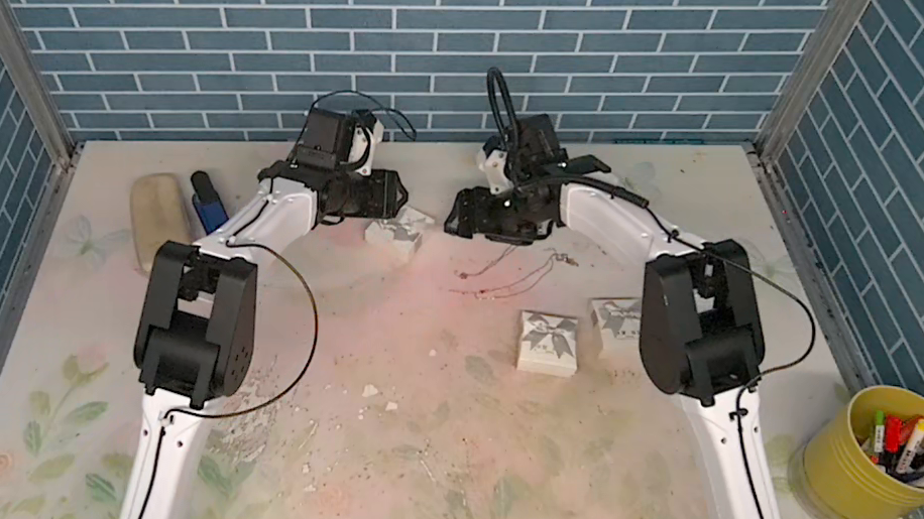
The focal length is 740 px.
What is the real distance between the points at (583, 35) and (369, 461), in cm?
68.5
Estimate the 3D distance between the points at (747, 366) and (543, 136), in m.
0.360
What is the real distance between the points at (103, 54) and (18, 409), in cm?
52.7
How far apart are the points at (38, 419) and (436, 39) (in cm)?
74.8
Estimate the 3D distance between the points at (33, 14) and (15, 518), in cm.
68.0
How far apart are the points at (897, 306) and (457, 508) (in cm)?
63.6
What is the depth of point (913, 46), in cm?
94.2
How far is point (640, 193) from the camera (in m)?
1.190
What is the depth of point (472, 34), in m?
1.102
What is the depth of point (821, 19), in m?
1.091
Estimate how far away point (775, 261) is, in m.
1.106
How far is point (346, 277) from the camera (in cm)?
104.0
